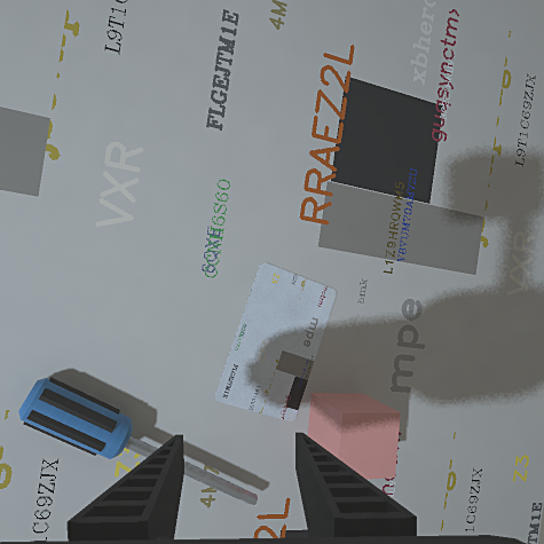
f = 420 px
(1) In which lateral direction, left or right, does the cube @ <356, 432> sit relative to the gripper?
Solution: right
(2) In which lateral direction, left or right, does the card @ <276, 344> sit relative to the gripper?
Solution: right
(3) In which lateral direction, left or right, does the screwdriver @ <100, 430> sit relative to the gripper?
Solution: left
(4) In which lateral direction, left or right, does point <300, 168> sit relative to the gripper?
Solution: right
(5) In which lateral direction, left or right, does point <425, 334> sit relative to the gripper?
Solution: right
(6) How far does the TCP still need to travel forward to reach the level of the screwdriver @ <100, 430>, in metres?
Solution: 0.044 metres
